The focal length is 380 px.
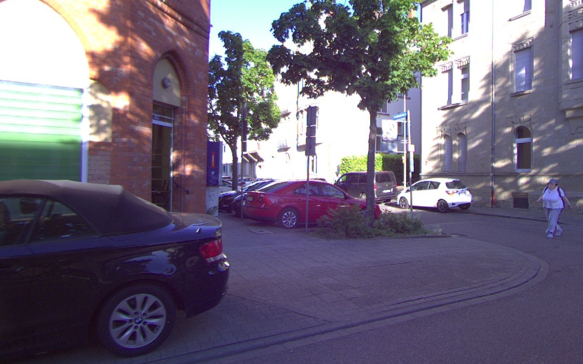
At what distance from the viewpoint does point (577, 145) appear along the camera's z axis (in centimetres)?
1489

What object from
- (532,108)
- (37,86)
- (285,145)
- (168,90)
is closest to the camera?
(37,86)

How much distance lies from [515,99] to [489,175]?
145 inches

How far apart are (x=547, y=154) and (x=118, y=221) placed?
17942mm

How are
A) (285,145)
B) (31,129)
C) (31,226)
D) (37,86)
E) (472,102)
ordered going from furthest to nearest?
(285,145)
(31,129)
(472,102)
(37,86)
(31,226)

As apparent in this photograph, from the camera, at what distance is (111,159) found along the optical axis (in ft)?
21.8

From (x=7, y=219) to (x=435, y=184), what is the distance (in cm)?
1675

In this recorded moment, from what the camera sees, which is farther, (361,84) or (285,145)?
(285,145)

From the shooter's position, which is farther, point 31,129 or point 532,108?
point 31,129

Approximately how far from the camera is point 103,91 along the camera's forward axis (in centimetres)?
662

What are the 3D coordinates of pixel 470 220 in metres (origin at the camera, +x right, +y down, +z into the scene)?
(6.45, 1.35, 13.32)

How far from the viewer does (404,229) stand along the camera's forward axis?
10734mm

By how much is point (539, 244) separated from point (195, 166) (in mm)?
8213

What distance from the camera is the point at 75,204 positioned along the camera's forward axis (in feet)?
10.6

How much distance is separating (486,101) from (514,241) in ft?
37.6

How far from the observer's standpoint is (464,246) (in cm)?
821

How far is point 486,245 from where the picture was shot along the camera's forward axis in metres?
8.52

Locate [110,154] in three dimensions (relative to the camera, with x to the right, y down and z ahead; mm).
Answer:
(-3052, -443, 6659)

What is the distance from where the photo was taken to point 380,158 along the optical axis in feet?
100

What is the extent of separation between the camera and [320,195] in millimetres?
11601

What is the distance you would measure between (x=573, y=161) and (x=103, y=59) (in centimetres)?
1711

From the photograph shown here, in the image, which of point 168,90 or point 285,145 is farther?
point 285,145

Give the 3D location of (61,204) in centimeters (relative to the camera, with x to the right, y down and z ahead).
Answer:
(-188, 18, 326)
